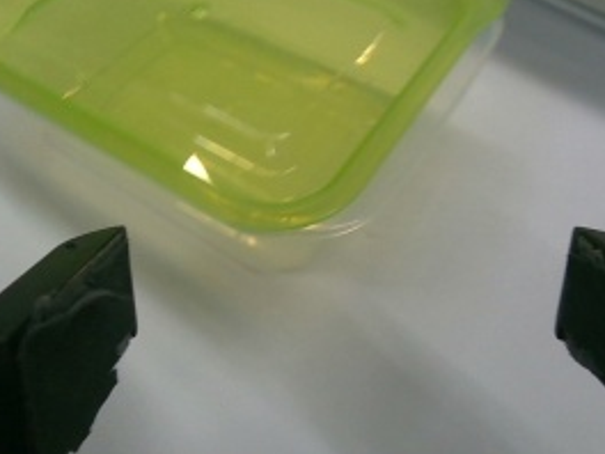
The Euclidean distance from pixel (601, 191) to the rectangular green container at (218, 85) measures 5.7 inches.
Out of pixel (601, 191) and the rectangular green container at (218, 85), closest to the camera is pixel (601, 191).
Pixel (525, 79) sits 7.7 inches from the camera.
